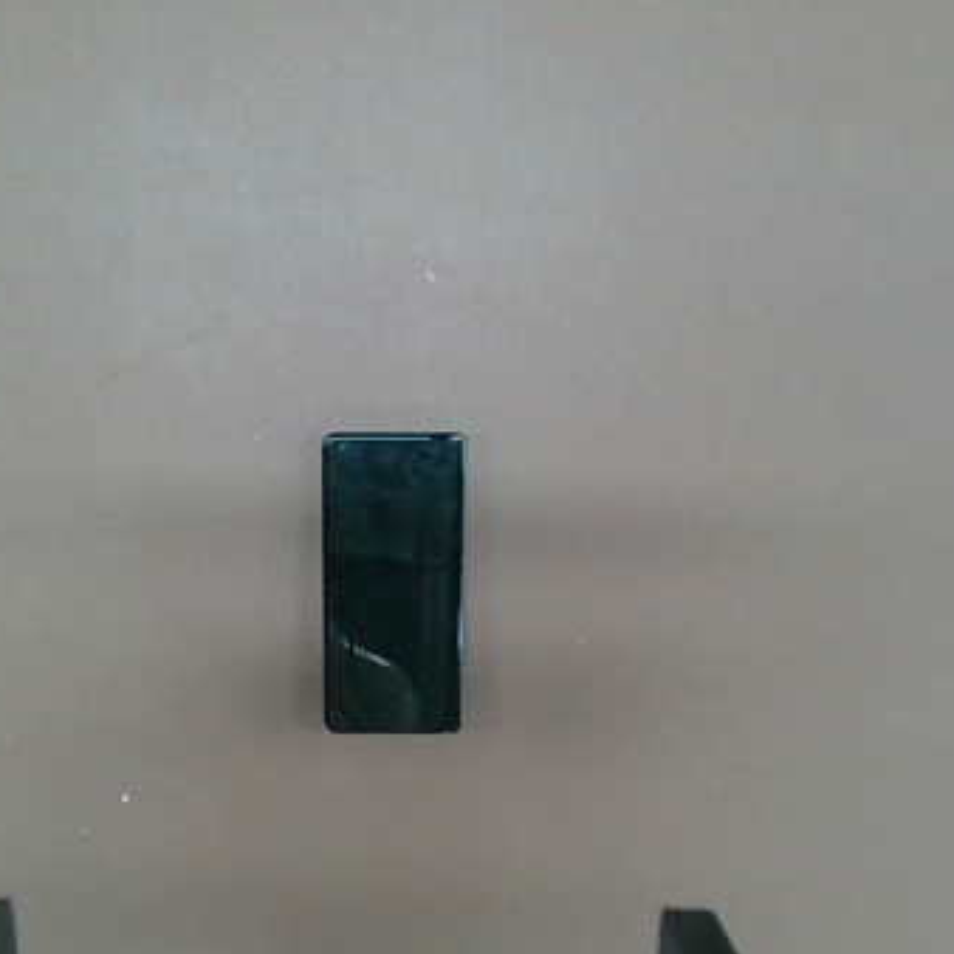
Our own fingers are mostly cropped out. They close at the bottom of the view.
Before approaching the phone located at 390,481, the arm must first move 0.000 meters to the right and 0.042 meters up.
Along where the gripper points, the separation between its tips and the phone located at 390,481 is 0.388 meters.
